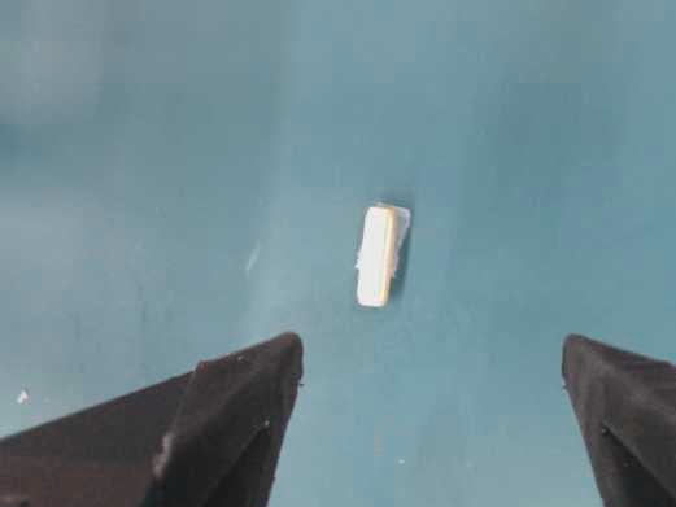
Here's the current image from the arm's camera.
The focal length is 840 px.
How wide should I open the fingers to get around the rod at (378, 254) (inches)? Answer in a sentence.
The real width of the rod at (378, 254) is roughly 0.4in.
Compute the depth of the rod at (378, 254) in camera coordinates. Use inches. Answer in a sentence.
The camera is separated from the rod at (378, 254) by 8.0in.
